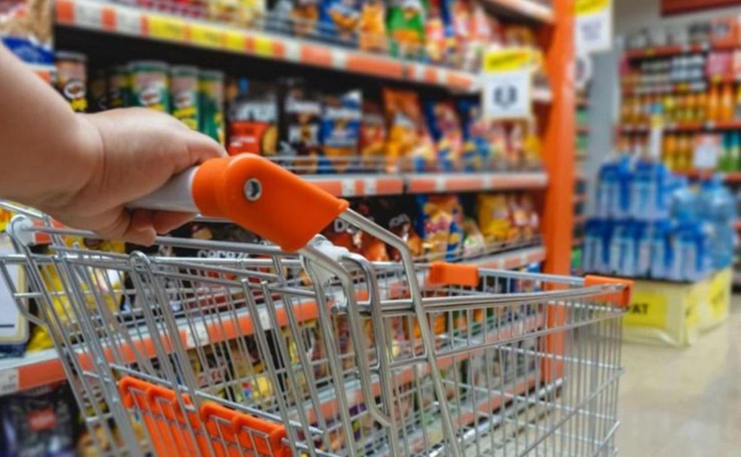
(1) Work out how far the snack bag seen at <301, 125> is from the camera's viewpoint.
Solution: About 276 cm
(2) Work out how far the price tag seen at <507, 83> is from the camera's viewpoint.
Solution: About 327 cm
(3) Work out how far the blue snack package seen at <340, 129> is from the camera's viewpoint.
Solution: About 290 cm
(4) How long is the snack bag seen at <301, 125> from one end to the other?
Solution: About 26 cm
